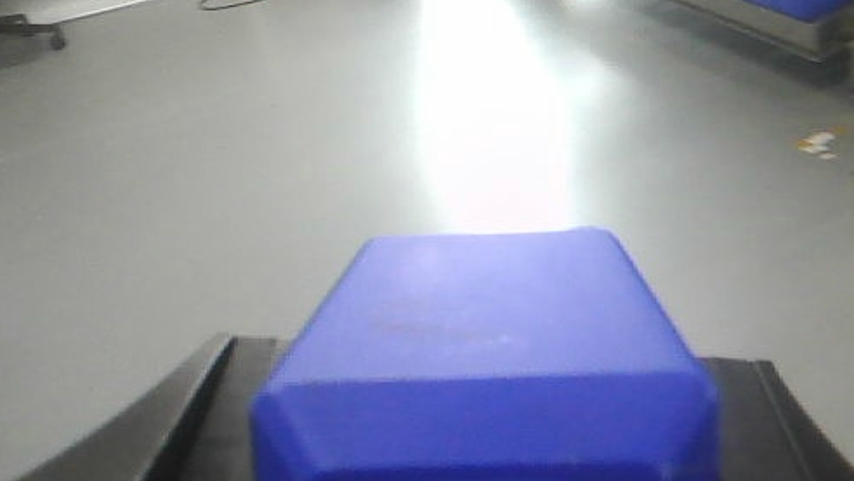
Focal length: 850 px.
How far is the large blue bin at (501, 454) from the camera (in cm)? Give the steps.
Actual span ~ 4.3 cm
Endpoints: (256, 454), (717, 454)
Span in the image = 717 - 256 = 461 px
Depth = focal length * actual span / span in the image = 850 * 4.3 / 461 = 7.9 cm
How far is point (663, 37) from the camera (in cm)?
282.5
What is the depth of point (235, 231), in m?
2.178
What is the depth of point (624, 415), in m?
0.076
